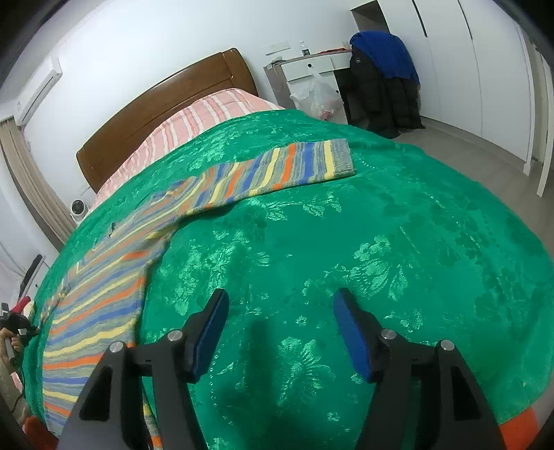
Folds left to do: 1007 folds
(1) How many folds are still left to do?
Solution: 1007 folds
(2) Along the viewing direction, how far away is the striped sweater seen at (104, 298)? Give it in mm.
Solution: 200
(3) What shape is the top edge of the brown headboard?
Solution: A gentle curved arch
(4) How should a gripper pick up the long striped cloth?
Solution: Pinch an edge and lift gently
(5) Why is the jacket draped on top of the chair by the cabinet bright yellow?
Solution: It isn't yellow; the one draped on top is blue.
